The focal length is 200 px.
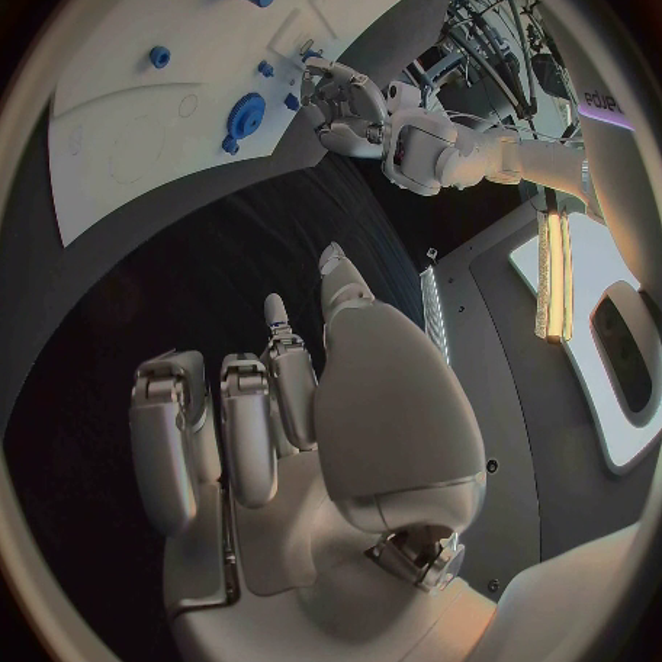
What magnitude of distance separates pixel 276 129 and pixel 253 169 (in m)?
0.10

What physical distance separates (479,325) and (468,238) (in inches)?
58.73

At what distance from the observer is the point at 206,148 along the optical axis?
19.3cm

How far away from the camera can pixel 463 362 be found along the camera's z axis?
157.8 centimetres

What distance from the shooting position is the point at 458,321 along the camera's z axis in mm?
1871

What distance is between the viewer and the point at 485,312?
1643 mm

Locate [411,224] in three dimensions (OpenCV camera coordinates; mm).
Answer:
(1180, -1253, 2576)

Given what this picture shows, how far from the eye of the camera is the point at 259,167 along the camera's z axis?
1.238 feet

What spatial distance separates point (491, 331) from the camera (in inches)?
58.94

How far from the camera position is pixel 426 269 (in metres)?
2.86

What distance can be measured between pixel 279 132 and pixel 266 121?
0.07 m

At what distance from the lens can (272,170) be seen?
17.65 inches

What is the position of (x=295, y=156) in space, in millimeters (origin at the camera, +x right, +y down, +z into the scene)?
(-103, -413, 485)

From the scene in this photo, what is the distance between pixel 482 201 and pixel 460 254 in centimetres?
76.0

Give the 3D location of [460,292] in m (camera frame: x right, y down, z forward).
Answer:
(1.568, -0.376, 2.052)

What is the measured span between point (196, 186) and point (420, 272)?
320.4 centimetres

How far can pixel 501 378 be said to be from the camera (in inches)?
48.28

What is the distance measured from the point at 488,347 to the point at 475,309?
45.4cm
